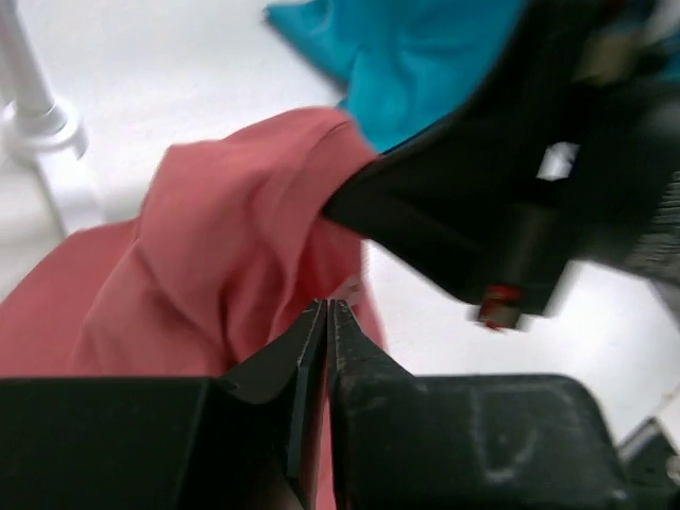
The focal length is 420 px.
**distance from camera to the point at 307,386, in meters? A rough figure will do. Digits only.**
0.08

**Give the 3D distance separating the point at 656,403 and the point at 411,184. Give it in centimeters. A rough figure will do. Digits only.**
50

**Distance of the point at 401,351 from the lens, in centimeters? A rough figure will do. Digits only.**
40

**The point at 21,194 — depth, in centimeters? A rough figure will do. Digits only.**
35

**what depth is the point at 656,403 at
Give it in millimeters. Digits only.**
472

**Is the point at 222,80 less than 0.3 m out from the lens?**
no

